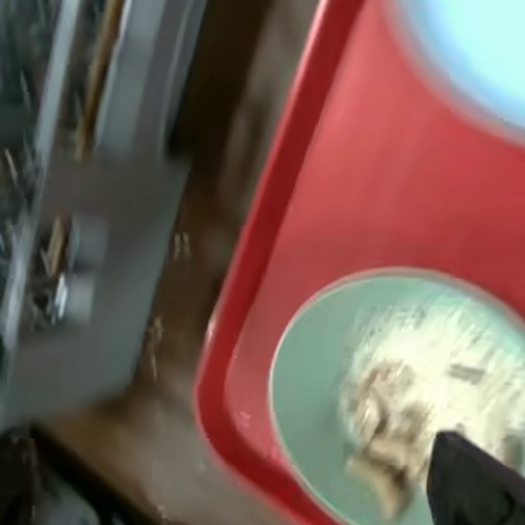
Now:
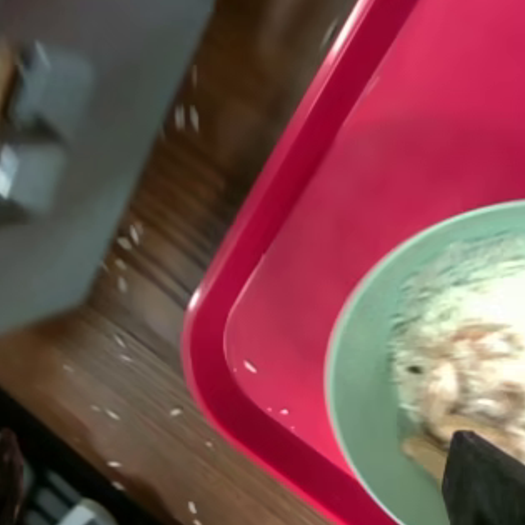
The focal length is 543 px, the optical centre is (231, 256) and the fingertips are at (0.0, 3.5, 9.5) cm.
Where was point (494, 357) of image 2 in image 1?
[400, 385]
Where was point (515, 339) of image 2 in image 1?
[412, 369]
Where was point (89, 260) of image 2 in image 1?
[127, 352]
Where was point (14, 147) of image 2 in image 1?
[66, 275]
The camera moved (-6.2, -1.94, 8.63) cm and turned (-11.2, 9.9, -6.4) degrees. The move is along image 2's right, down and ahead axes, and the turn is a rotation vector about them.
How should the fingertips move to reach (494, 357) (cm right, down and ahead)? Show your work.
In image 1: (400, 385)
Lens distortion: small
Without the rotation = (400, 385) rotated by (11.2, -9.9, 6.4) degrees = (290, 286)
Parallax in x = 290 - 494 = -204 px
Pixels from centre = 290 - 231 = 59 px
Depth = (focal length * move right - pixels from centre * move ahead) / parallax = (543 * (-6.2) - 59 * 8.63) / (-204) = (-3366.6 - 509.17) / (-204) = -3875.77 / (-204) = 19.0 cm
Right of the camera = (x - centre x) * depth / focal length = (494 - 231) * 19.0 / 543 = 9.2 cm
Down from the camera = (y - centre y) * depth / focal length = (357 - 256) * 19.0 / 543 = 3.5 cm
Offset = (right, down, depth) - fingertips = (9.2, 3.5, 19.0) - (0.0, 3.5, 9.5) = (9.2, 0.0, 9.5) cm
Is that point where the fingertips would close? no
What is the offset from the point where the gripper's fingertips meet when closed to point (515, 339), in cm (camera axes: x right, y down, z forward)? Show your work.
In image 1: (412, 369)
Lens distortion: small
Without the rotation = (412, 369) rotated by (11.2, -9.9, 6.4) degrees = (303, 272)
Parallax in x = 303 - 515 = -212 px
Pixels from centre = 303 - 231 = 72 px
Depth = (focal length * move right - pixels from centre * move ahead) / parallax = (543 * (-6.2) - 72 * 8.63) / (-212) = (-3366.6 - 621.36) / (-212) = -3987.96 / (-212) = 18.8 cm
Right of the camera = (x - centre x) * depth / focal length = (515 - 231) * 18.8 / 543 = 9.8 cm
Down from the camera = (y - centre y) * depth / focal length = (339 - 256) * 18.8 / 543 = 2.9 cm
Offset = (right, down, depth) - fingertips = (9.8, 2.9, 18.8) - (0.0, 3.5, 9.5) = (9.8, -0.6, 9.3) cm
Is that point where the fingertips would close? no
